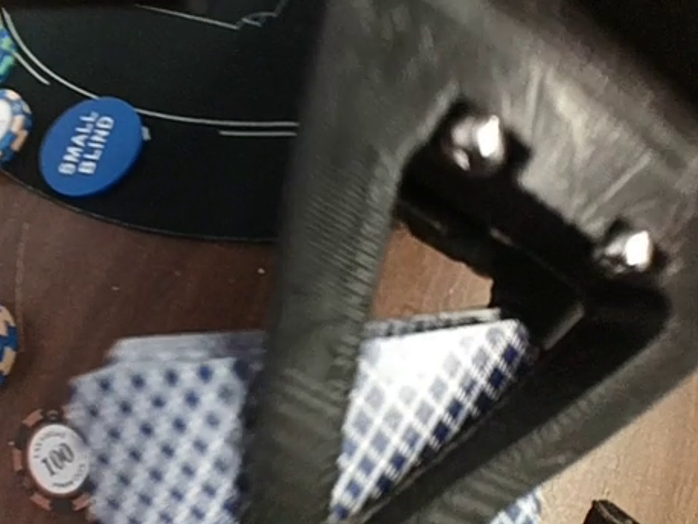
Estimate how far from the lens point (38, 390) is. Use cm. 17.1 cm
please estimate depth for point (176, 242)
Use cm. 19.2 cm
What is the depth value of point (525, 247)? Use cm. 6.2 cm
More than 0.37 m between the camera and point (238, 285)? No
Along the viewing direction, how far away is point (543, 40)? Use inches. 1.7 in
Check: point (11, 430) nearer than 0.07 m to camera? No
